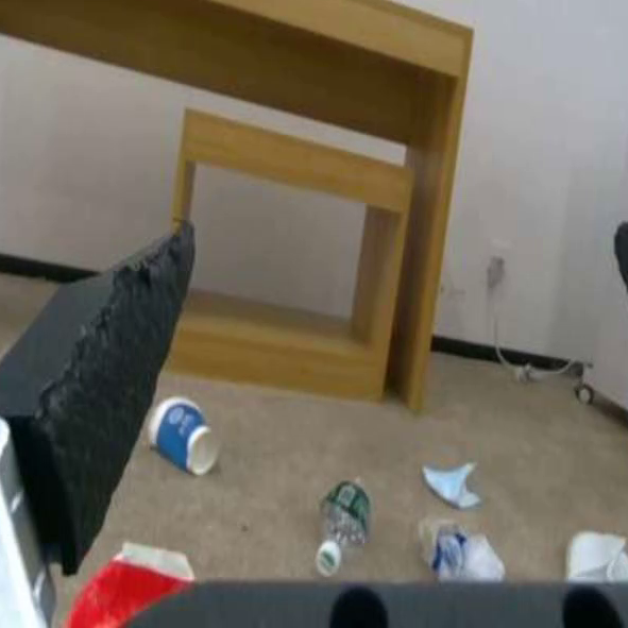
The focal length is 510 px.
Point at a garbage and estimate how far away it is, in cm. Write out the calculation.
Location: (344, 509)
Opposite edges: (322, 527), (368, 530)
Apparent size = sqrt((368 - 322)^2 + (530 - 527)^2) = 46 px
Actual size ≈ 7.3 cm
Distance from the camera = focal length * actual size / apparent size = 510 * 7.3 / 46 = 80.9 cm
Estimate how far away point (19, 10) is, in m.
1.421
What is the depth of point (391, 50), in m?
1.338
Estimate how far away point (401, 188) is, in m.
1.398
